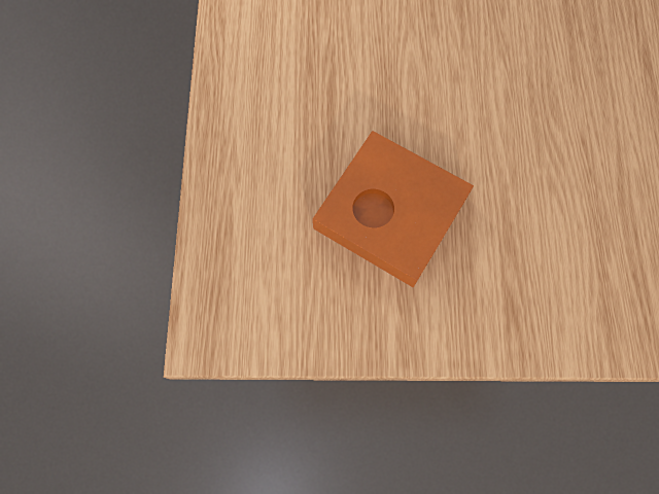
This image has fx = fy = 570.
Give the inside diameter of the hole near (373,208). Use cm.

4.7

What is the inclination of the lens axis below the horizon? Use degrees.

72

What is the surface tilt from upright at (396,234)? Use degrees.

90

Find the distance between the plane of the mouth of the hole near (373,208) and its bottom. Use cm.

1.3

